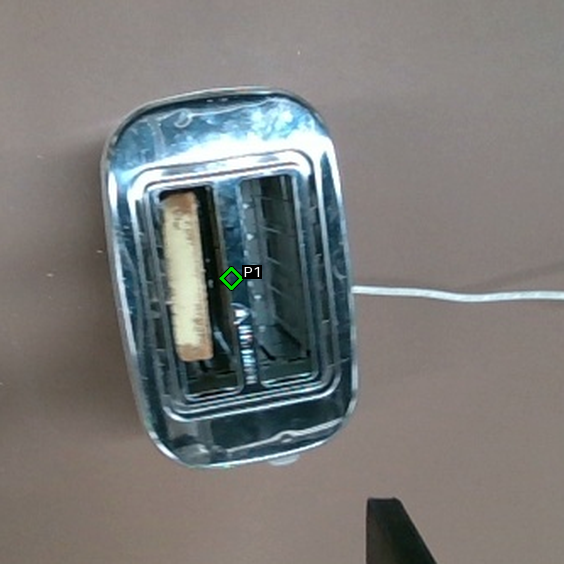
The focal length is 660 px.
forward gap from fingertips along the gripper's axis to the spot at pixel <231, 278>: 27 cm
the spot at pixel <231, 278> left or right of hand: right
